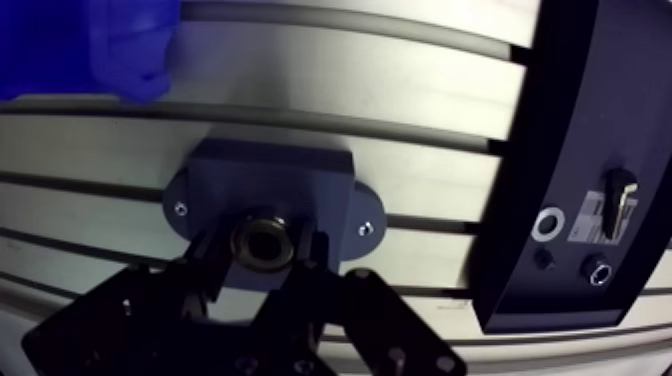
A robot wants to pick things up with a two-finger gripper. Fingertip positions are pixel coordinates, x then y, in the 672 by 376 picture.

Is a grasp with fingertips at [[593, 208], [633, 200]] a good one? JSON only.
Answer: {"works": true}

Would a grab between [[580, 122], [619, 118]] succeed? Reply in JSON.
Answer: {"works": false, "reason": "misses"}

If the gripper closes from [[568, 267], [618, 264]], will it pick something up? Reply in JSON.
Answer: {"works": true}

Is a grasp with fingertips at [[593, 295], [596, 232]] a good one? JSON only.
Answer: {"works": false, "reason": "blocked"}

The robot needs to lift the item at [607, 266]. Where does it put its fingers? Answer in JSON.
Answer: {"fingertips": [[573, 269], [615, 263]]}

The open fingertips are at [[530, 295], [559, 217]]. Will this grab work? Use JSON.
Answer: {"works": false, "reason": "blocked"}

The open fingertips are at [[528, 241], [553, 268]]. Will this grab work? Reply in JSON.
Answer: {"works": false, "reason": "slips"}

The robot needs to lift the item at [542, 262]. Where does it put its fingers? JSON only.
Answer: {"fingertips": [[529, 276], [555, 236]]}

